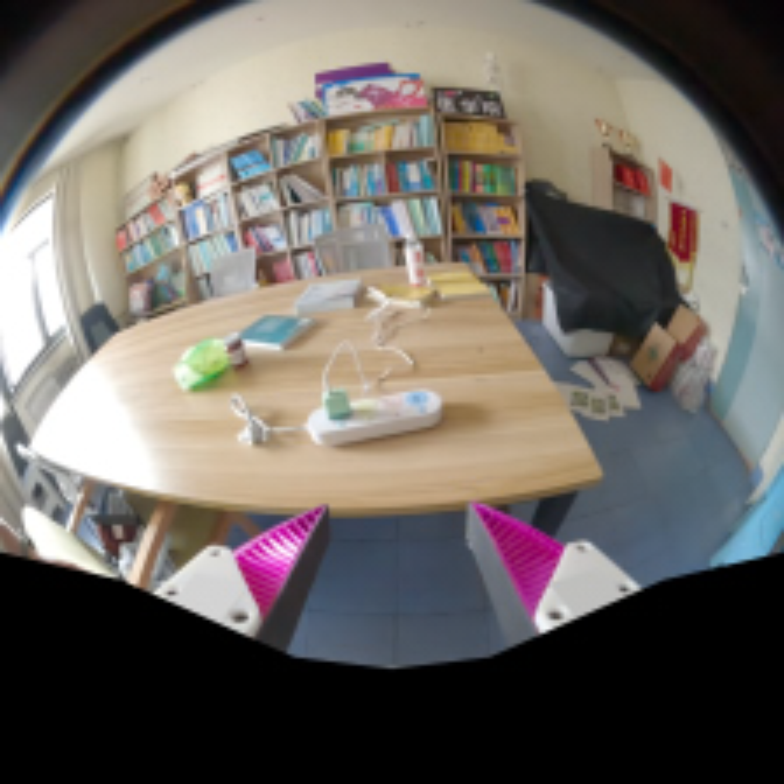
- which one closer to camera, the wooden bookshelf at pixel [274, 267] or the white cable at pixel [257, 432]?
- The white cable.
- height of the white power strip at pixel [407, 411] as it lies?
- 40 millimeters.
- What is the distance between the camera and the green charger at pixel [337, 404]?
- 508 millimeters.
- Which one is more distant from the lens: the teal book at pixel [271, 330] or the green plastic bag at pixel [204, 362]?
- The teal book.
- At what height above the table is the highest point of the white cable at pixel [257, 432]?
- 28 millimeters.
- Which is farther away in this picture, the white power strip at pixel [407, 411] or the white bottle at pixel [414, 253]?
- The white bottle.
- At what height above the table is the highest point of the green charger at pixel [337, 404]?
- 79 millimeters.
